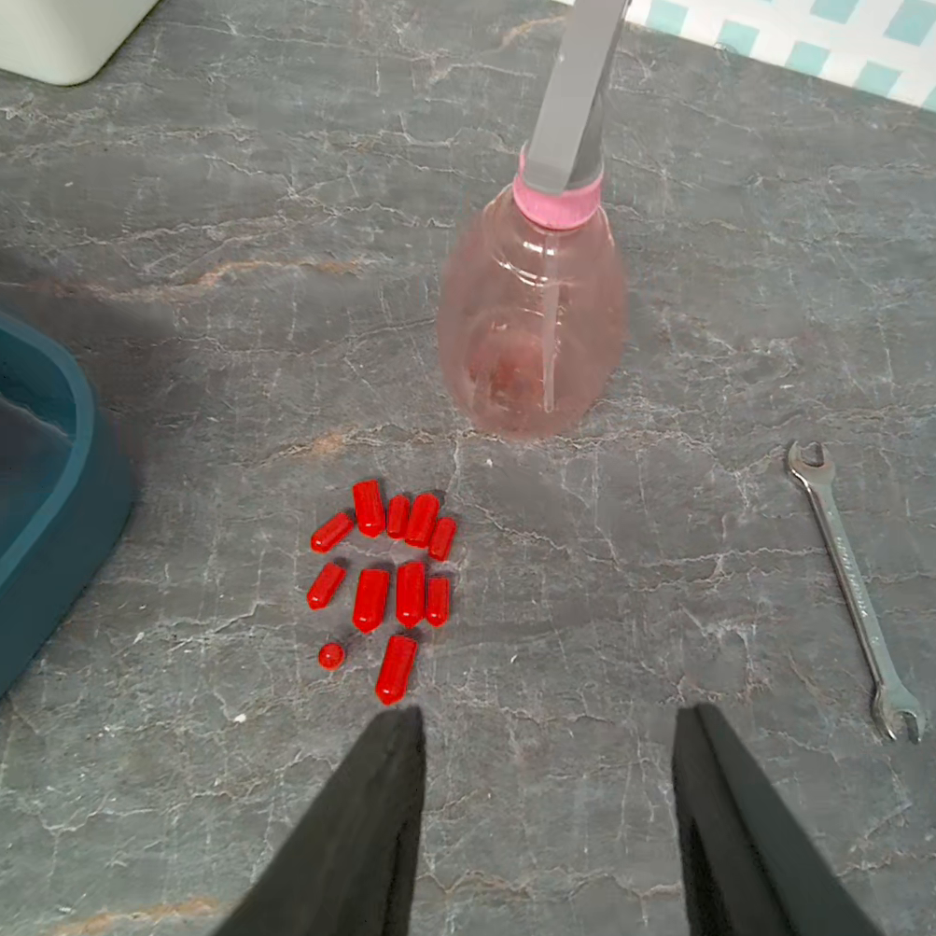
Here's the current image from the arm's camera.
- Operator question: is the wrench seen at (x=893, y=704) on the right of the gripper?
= Yep.
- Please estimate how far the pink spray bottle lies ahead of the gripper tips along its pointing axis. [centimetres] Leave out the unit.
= 17.5
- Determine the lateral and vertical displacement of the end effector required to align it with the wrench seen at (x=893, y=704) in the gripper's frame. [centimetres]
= 15.5 right, then 15.4 down
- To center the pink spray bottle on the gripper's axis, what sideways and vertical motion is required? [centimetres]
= 0.8 left, then 0.5 up
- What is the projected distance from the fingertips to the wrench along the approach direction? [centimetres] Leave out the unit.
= 13.6
